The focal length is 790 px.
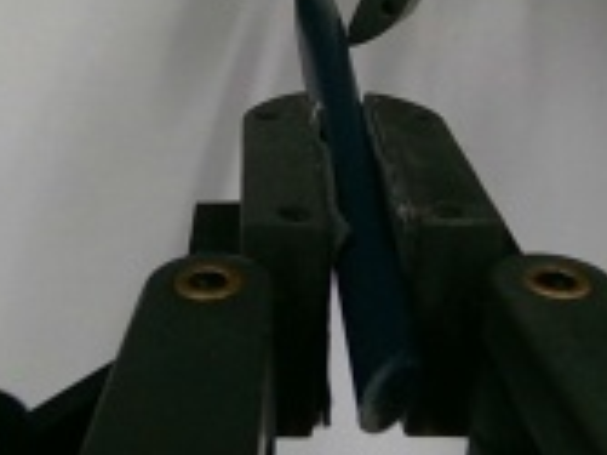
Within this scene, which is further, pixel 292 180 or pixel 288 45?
pixel 288 45

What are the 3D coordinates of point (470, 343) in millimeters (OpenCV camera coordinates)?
(17, 12, 81)

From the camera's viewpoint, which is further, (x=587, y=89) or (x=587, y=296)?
(x=587, y=89)

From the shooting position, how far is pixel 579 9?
0.815ft

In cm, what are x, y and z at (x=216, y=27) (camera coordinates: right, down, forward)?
(-2.7, -6.2, 23.9)

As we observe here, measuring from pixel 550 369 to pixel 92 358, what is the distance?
0.138 meters

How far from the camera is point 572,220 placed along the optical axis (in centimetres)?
20.6

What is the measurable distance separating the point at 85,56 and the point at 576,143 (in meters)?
0.144

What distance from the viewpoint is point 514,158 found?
216 millimetres

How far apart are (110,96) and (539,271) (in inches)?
6.80

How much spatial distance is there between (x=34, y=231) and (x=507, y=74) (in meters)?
0.141

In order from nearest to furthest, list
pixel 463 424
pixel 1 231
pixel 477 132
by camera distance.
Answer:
pixel 463 424 < pixel 1 231 < pixel 477 132

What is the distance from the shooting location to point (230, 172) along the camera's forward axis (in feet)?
0.691

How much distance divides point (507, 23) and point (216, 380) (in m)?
0.209

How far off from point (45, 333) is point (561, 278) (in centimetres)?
14.1

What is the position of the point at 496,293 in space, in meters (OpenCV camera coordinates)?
(0.017, 0.006, 0.073)

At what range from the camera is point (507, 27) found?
0.243m

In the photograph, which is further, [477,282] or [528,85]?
[528,85]

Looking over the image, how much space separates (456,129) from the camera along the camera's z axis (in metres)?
0.220

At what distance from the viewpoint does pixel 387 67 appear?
9.15 inches

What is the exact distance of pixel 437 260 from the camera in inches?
3.10

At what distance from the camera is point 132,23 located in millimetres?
238

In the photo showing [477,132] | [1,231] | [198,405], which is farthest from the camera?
[477,132]
